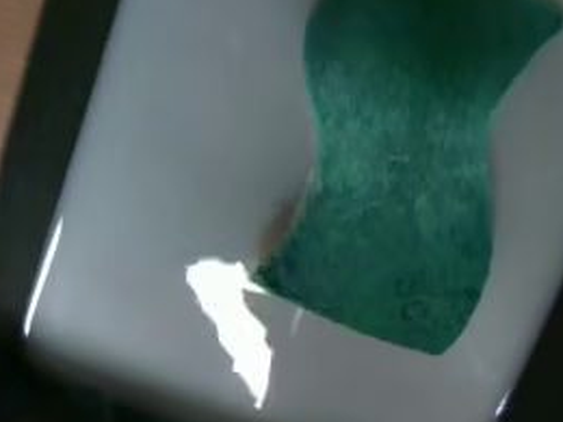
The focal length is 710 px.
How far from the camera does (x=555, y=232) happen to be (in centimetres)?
23.2

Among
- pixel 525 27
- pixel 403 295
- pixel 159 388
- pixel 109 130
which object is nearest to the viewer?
pixel 525 27

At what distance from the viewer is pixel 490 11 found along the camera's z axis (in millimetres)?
189

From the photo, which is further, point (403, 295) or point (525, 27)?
point (403, 295)

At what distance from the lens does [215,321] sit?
250 millimetres

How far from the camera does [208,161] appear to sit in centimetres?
23.6

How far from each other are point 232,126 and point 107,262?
0.211 ft

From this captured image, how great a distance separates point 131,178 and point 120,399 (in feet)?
0.266

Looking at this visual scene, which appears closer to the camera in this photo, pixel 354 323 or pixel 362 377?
pixel 354 323

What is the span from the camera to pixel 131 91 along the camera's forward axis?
23.2 cm

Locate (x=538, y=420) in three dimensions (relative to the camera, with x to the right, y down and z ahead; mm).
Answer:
(88, 72, 237)

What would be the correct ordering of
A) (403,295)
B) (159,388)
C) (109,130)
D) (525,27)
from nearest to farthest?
(525,27) < (403,295) < (109,130) < (159,388)

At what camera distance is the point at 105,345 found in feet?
0.837

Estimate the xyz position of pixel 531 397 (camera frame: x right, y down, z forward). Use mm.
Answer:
(87, 65, 241)

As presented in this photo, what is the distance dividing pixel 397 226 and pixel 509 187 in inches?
1.88

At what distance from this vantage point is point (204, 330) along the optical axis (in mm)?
251

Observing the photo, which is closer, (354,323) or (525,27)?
(525,27)

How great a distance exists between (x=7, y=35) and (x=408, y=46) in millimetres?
131

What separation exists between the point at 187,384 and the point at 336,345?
55 millimetres

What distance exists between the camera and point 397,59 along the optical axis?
0.196 m

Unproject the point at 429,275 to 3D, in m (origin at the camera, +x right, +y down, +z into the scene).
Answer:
(0.045, 0.020, 0.212)

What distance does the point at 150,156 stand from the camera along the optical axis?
23.7cm

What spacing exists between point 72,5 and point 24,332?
11.7 cm
